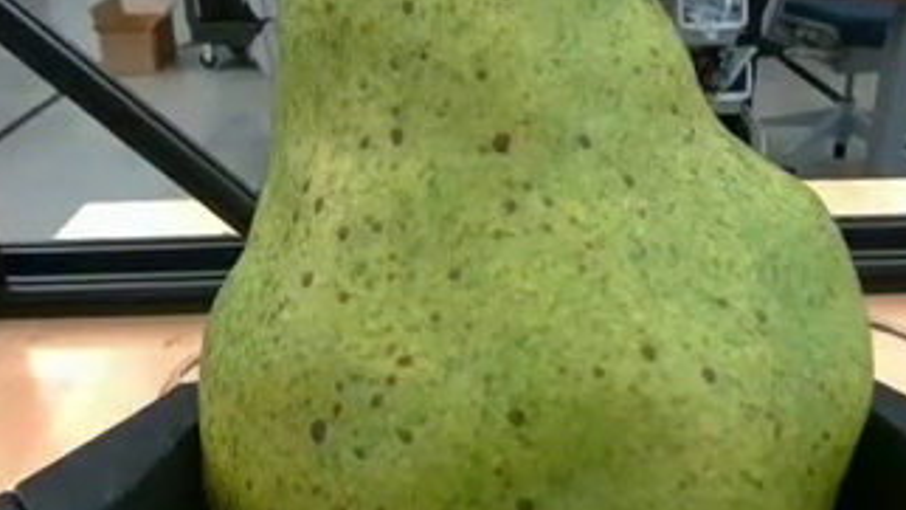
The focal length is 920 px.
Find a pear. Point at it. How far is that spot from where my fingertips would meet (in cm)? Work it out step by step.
Where the fingertips would meet: pixel (521, 411), depth ~ 10.9 cm
Pear: pixel (527, 283), depth ~ 7.5 cm
Forward = object depth - fingertip depth = 7.5 - 10.9 = -3.4 cm
Right of the fingertips ~ -0.3 cm
Down from the fingertips ~ -1.6 cm
Distance = sqrt(forward**2 + right**2 + down**2) = sqrt((-3.4)**2 + (-0.3)**2 + (-1.6)**2) = 3.8 cm
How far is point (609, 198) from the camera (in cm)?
7.8
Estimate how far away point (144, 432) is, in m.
0.09
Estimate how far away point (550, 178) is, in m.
0.08
